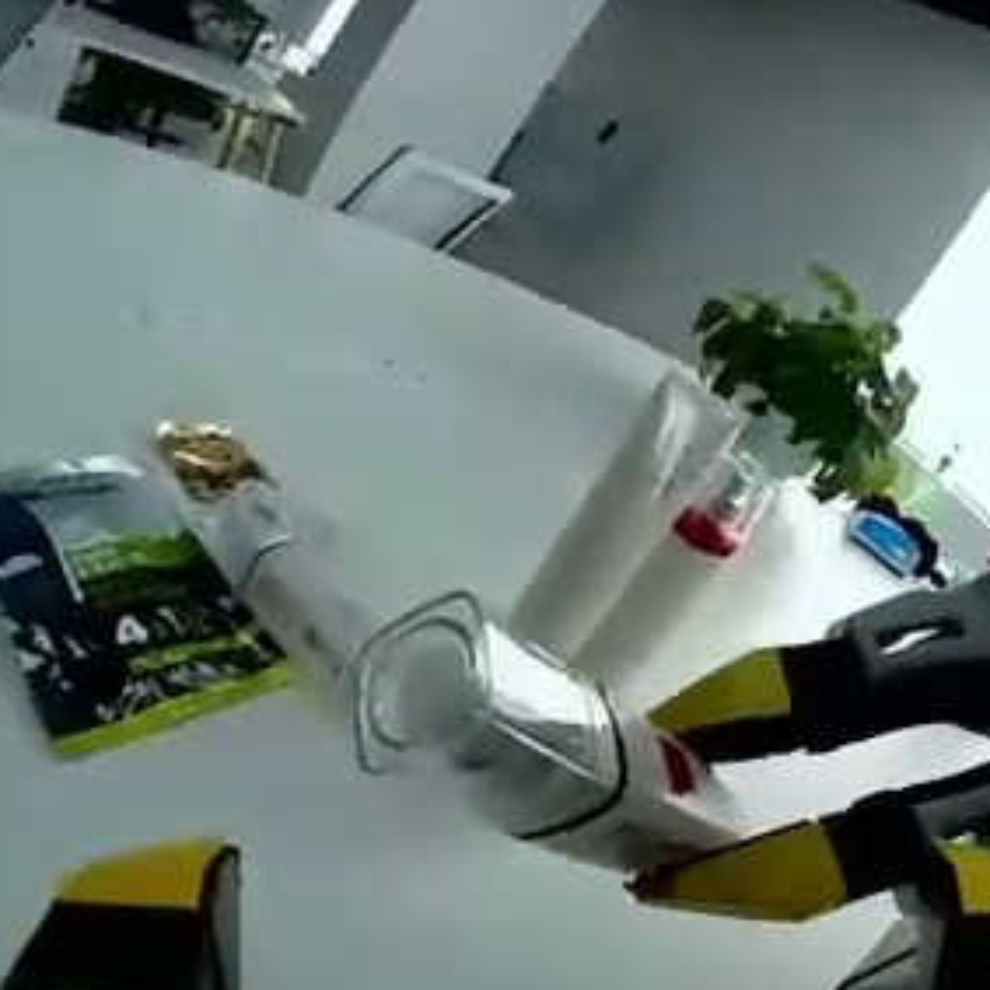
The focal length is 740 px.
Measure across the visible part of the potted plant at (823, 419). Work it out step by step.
Actual size ≈ 29.2 cm
Edge pixels: (788, 308), (847, 491)
Size in the image = √((847 - 788)² + (491 - 308)²) = 192 px
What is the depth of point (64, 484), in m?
0.295
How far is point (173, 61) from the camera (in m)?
1.869
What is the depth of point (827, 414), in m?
1.006
